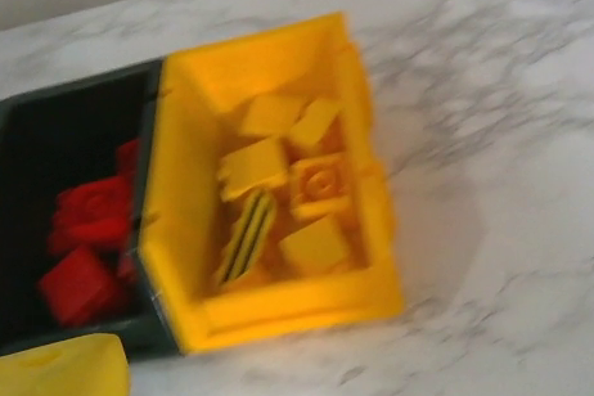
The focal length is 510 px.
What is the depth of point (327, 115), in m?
0.31
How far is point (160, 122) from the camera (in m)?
0.30
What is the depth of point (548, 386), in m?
0.26
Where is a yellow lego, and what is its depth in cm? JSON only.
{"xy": [257, 165], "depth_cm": 32.1}
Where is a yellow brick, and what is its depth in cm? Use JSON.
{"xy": [316, 250], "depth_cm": 28.4}
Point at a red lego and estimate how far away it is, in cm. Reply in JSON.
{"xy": [82, 293], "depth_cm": 29.8}
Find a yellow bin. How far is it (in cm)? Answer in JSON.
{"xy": [305, 62], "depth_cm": 33.3}
